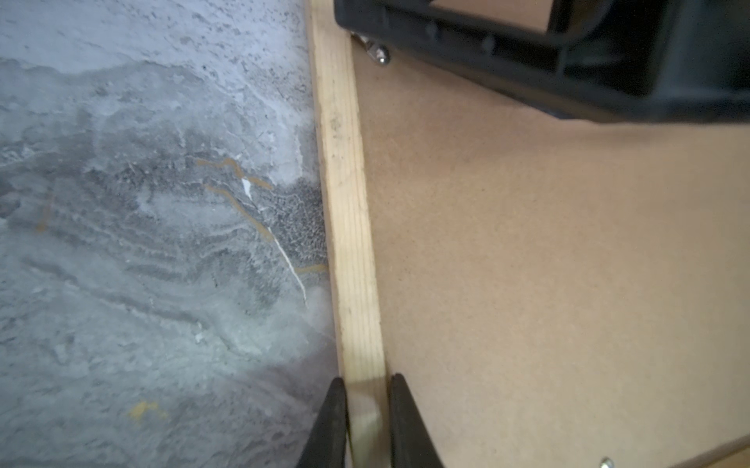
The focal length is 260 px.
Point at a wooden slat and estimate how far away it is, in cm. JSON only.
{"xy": [334, 90], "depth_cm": 9.4}
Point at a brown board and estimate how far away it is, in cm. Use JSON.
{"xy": [561, 238], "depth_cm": 12.1}
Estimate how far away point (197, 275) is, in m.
0.10
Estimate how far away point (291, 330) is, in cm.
10.3
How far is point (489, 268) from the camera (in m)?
0.11
